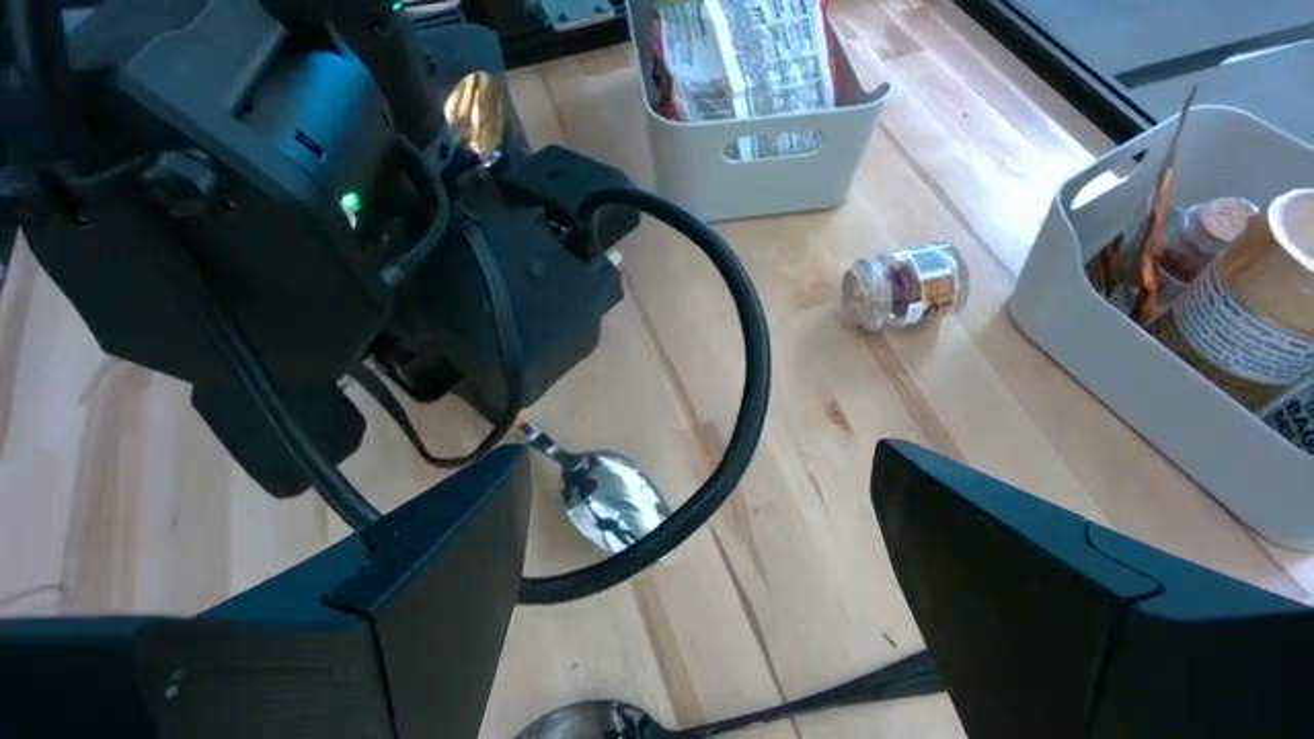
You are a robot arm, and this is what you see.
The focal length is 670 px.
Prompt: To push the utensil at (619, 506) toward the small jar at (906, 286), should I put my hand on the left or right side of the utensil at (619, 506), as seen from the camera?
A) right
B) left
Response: B

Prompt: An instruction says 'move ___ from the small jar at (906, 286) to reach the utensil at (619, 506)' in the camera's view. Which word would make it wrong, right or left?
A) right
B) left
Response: A

